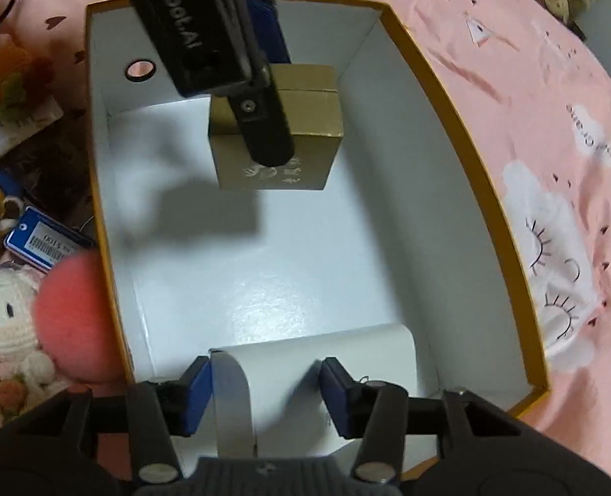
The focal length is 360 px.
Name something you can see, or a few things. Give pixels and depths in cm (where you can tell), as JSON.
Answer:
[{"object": "gold box", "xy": [313, 157], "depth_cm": 16.8}, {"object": "orange-rimmed box", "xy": [517, 263], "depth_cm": 20.1}, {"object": "white case", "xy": [283, 378], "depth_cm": 12.5}, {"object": "knitted white bunny", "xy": [3, 327], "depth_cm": 14.8}, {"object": "bed", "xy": [596, 169]}, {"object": "pink ball", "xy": [77, 312], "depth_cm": 16.4}]

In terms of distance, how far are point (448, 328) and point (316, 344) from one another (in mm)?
164

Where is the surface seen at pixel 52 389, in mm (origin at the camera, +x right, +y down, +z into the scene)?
(-139, 76, 158)

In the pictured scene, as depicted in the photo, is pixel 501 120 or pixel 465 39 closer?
pixel 501 120

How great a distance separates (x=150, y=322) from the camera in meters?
0.228

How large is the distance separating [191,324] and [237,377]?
0.417 feet

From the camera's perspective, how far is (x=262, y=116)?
13.3 centimetres

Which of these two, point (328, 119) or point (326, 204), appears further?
point (326, 204)

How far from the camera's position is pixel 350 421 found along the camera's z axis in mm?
94

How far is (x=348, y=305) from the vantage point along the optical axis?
0.911ft

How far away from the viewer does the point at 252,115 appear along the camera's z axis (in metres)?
0.131

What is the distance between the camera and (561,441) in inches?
9.73

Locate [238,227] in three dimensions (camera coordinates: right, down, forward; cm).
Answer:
(-4.9, -1.5, 27.1)

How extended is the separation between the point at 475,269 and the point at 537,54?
1.977 feet

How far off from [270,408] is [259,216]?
0.590 feet

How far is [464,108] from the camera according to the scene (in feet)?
1.195

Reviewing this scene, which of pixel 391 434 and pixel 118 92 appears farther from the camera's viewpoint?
pixel 118 92

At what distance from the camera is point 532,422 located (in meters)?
0.278
